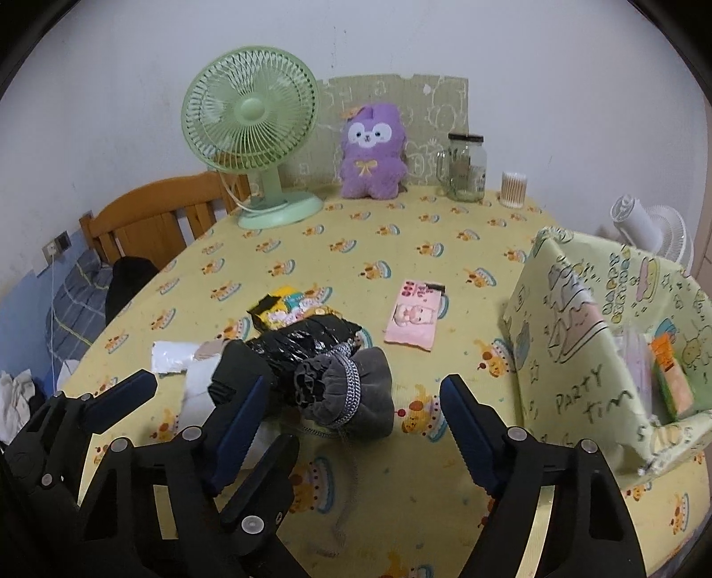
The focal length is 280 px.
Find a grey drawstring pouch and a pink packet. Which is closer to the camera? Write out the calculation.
Grey drawstring pouch: pixel (342, 390), depth ~ 13.2 cm
Pink packet: pixel (414, 318), depth ~ 22.7 cm
Compare the depths: 13.2 < 22.7
Closer: grey drawstring pouch
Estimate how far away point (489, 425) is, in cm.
7.4
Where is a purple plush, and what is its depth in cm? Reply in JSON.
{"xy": [374, 167], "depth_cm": 48.7}
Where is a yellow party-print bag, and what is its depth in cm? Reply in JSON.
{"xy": [582, 286], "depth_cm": 9.7}
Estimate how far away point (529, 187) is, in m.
0.54
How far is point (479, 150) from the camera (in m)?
0.43
